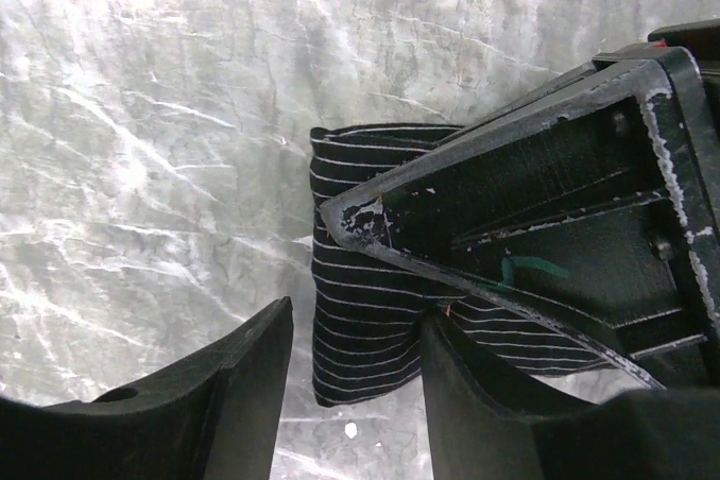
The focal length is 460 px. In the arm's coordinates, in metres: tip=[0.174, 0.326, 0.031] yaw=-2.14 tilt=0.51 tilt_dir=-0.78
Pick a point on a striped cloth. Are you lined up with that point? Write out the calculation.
Striped cloth: pixel (373, 297)
Going straight down, the gripper lands at: (352, 310)
Offset right in the picture ≈ 0.005 m
Offset up in the picture ≈ 0.009 m
Picture right, in the arm's axes = (cos(yaw), sin(yaw)) = (cos(-2.14), sin(-2.14)) = (-0.539, -0.842)
Picture up, in the arm's axes = (-sin(yaw), cos(yaw)) = (0.842, -0.539)
Move = offset right · picture right + offset up · picture up = 0.005 · (-0.539, -0.842) + 0.009 · (0.842, -0.539) = (0.005, -0.009) m
Goal = tip + move = (0.174, 0.326) + (0.005, -0.009) = (0.179, 0.317) m
Length of the move = √(0.005² + (-0.009)²) = 0.010 m
Lined up (within 0.02 m)? 0.010 < 0.02, so yes
